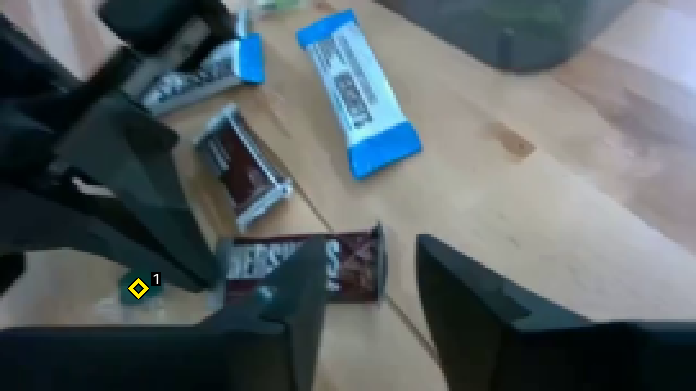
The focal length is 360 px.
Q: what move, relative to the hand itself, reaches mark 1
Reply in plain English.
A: The displacement from the fingertips to mark 1 in the end-effector frame is 0.105 m to the left, 0.042 m down and 0.038 m forward.
